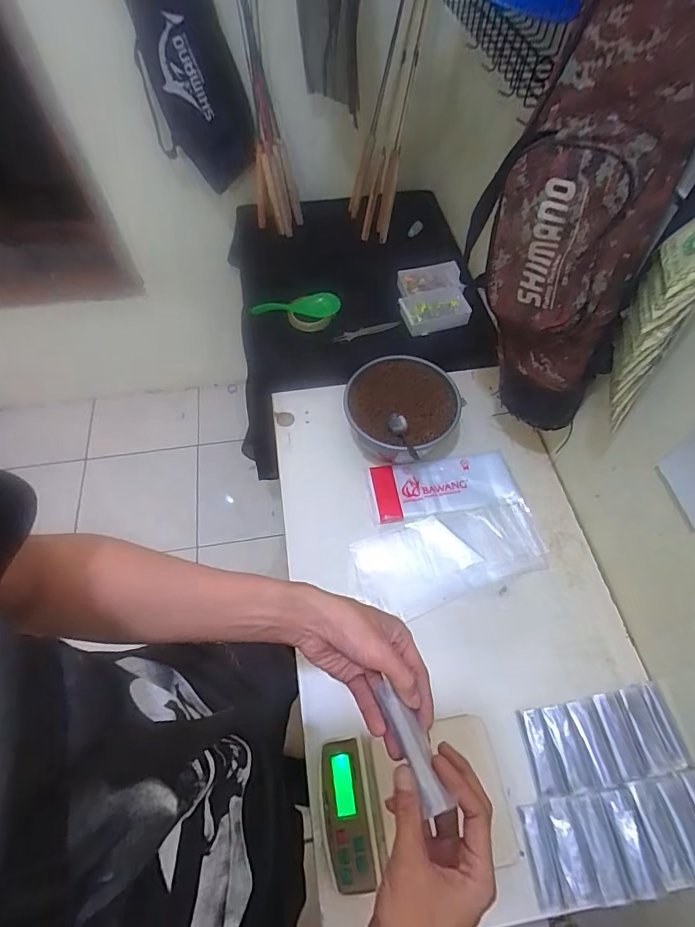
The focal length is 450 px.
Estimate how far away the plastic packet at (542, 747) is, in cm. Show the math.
Edges: (531, 708), (554, 797)
Physical span across the line of sight ≈ 11.9 cm
Apparent span = √((554 - 531)² + (797 - 708)²) = 92 px
Distance from the camera = focal length · physical span / apparent span = 450 · 11.9 / 92 = 58.2 cm
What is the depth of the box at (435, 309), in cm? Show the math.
Edges: (402, 319), (468, 303)
Physical span across the line of sight ≈ 15.0 cm
Apparent span = √((468 - 402)² + (319 - 303)²) = 68 px
Distance from the camera = focal length · physical span / apparent span = 450 · 15.0 / 68 = 99.3 cm
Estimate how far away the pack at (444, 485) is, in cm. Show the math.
Edges: (372, 498), (512, 476)
Physical span across the line of sight ≈ 25.0 cm
Apparent span = √((512 - 372)² + (498 - 476)²) = 142 px
Distance from the camera = focal length · physical span / apparent span = 450 · 25.0 / 142 = 79.2 cm
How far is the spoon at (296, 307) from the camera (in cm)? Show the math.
Edges: (250, 313), (339, 298)
Physical span across the line of sight ≈ 20.1 cm
Apparent span = √((339 - 250)² + (313 - 298)²) = 90 px
Distance from the camera = focal length · physical span / apparent span = 450 · 20.1 / 90 = 100.5 cm
